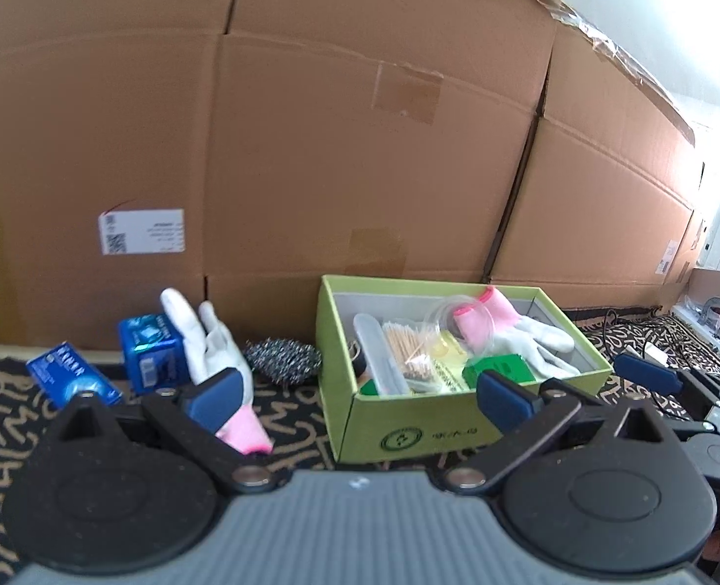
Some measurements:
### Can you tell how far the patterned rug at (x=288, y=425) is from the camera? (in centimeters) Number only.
30.9

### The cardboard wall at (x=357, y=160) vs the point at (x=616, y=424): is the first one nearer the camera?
No.

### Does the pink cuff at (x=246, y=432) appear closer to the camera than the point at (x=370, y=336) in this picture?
Yes.

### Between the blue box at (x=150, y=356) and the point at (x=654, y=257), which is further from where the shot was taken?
point at (x=654, y=257)

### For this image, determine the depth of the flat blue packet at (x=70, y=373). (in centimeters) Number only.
25.7

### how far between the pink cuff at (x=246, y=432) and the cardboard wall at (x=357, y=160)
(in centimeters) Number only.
25.9

